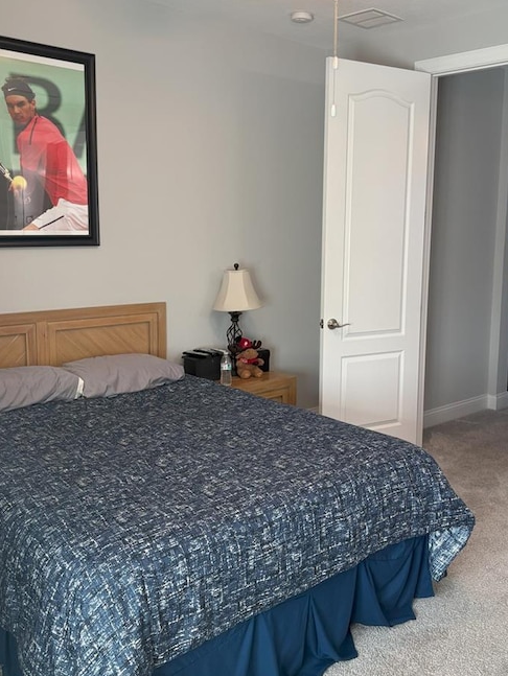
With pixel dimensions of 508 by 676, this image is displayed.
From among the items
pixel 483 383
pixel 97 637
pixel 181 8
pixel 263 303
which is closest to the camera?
pixel 97 637

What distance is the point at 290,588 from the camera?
6.91 feet

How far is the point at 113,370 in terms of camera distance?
3311mm

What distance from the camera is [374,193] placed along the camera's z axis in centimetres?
392

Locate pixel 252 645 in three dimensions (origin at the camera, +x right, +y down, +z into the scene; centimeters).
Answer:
(0, 95, 210)

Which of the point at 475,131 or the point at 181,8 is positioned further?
the point at 475,131

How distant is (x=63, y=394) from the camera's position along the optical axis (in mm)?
3102

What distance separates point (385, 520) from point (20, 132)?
2.43 m

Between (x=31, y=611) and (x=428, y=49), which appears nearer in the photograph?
(x=31, y=611)

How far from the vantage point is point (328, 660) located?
2310 millimetres

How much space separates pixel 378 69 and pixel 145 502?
9.58 feet

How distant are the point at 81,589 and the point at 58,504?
1.24ft

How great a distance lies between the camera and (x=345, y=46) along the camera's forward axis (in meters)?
4.42

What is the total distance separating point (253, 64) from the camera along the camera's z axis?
4.12m

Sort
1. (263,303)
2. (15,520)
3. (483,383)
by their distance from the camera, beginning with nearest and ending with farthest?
(15,520), (263,303), (483,383)

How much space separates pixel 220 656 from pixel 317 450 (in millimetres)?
779

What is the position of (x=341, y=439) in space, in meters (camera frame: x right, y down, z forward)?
(0.34, 0.40, 2.61)

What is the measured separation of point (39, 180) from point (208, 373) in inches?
53.5

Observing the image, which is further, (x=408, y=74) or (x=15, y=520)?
(x=408, y=74)

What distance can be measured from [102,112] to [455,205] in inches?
108

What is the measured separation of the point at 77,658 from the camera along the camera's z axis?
5.50ft

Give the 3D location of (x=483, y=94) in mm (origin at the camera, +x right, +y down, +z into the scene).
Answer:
(1757, -1866, 4958)

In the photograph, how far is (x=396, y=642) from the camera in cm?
244
